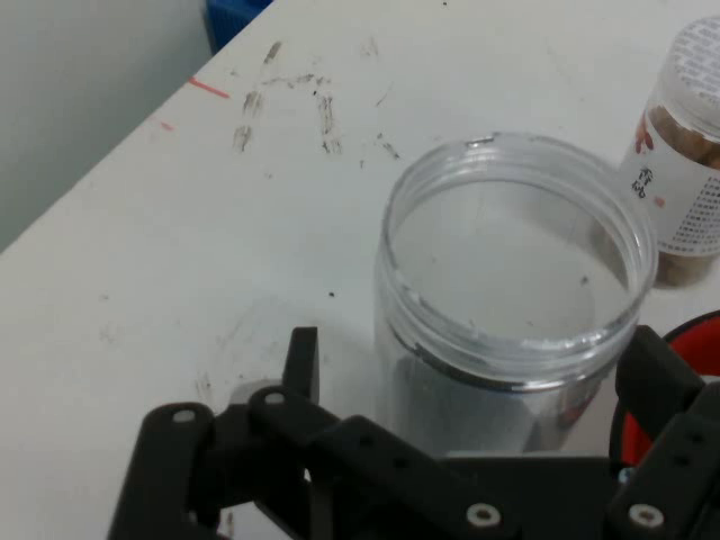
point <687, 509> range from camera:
9.5 cm
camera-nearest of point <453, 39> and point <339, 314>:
point <339, 314>
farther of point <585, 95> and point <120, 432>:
point <585, 95>
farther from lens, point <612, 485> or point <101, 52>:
point <101, 52>
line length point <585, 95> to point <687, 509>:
38.3 cm
